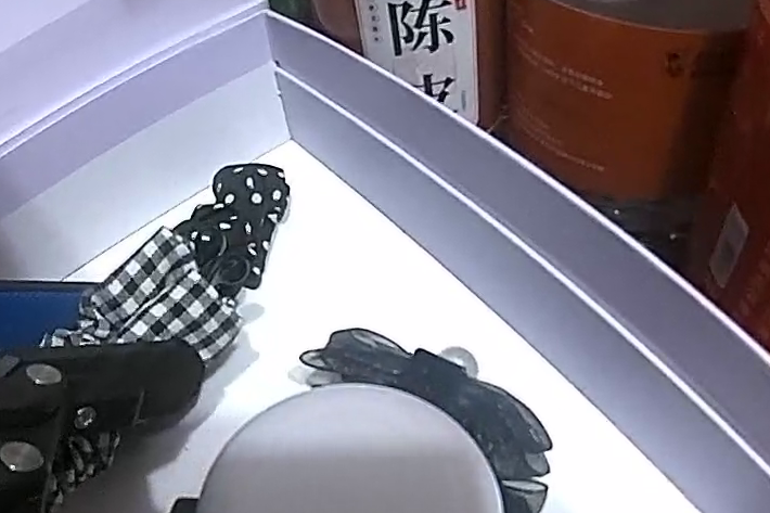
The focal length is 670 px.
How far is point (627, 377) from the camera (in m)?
0.144
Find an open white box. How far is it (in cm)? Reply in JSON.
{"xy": [572, 239], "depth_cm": 13.8}
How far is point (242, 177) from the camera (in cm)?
19.7
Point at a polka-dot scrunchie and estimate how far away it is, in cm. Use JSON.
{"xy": [245, 213], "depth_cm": 19.2}
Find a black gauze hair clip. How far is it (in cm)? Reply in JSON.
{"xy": [463, 398], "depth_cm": 14.1}
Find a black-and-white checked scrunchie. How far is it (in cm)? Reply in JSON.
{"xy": [161, 295], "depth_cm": 15.6}
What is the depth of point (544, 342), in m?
0.167
